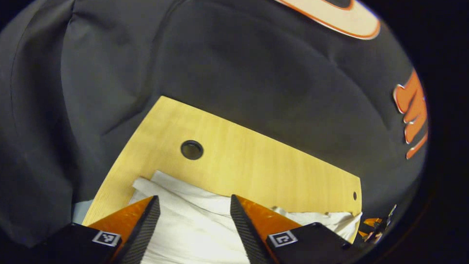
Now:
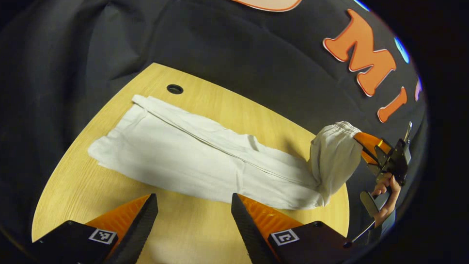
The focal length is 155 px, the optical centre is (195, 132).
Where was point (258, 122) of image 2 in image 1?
[297, 182]
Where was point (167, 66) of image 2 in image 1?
[180, 102]
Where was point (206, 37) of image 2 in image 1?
[240, 66]
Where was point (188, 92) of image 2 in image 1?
[210, 153]
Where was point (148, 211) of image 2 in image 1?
on the gripper
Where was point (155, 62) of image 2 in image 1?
[163, 95]
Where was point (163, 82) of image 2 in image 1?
[176, 137]
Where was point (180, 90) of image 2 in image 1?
[200, 151]
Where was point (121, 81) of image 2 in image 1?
[121, 133]
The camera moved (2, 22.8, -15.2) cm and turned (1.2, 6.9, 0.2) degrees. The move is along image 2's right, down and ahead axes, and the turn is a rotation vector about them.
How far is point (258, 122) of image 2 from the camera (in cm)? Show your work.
Same point in image 1: (297, 182)
Lens distortion: too large to triangulate
Estimated depth ≈ 56.0 cm
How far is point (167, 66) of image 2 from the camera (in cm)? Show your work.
Same point in image 1: (180, 102)
Lens distortion: too large to triangulate
Estimated depth ≈ 58.7 cm
